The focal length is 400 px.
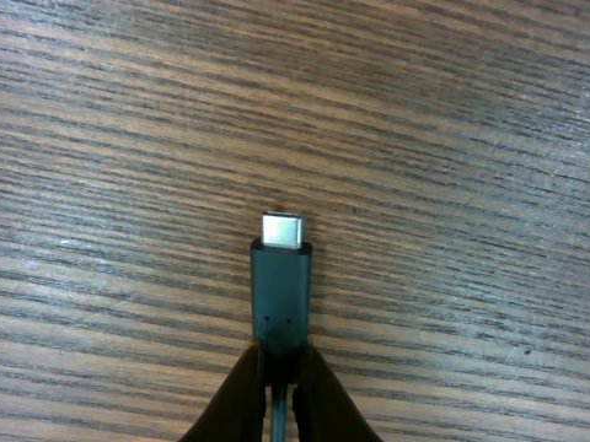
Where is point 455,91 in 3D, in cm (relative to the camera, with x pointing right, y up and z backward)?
(2.9, 2.4, -7.3)

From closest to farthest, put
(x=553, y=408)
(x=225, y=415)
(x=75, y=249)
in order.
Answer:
(x=225, y=415) → (x=75, y=249) → (x=553, y=408)

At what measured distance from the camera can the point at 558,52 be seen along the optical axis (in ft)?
0.23

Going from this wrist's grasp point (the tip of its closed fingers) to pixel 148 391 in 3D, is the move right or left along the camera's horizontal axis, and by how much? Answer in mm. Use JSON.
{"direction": "left", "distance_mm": 34}

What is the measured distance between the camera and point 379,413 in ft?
0.34

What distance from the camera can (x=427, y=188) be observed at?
0.08 meters

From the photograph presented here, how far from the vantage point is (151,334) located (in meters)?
0.09

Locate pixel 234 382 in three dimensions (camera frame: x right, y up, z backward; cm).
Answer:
(-1.1, -3.0, -7.3)

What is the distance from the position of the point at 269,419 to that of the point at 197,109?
3.06 inches

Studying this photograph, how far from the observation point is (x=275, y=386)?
0.09m

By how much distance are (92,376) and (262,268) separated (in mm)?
54

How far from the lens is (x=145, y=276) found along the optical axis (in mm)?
86

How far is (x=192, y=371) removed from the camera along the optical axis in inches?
3.80

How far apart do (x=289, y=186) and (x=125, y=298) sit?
0.04 m

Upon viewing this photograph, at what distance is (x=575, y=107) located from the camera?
75 millimetres

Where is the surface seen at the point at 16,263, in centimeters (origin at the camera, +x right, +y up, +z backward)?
(-6.0, -0.9, -8.3)

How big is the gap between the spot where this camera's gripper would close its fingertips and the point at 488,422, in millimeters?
59

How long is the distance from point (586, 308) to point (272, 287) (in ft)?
0.24

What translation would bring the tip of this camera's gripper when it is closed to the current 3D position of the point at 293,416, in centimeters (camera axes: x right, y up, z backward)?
(0.2, -1.6, -0.7)

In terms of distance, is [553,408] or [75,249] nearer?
[75,249]

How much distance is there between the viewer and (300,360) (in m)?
0.09

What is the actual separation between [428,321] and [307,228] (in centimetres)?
3.7

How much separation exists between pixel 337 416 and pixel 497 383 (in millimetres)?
60

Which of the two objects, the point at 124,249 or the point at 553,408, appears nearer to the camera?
the point at 124,249

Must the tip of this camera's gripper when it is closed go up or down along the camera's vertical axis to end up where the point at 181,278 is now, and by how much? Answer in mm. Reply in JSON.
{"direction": "up", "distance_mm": 22}

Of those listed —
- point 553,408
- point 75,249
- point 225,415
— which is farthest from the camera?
point 553,408
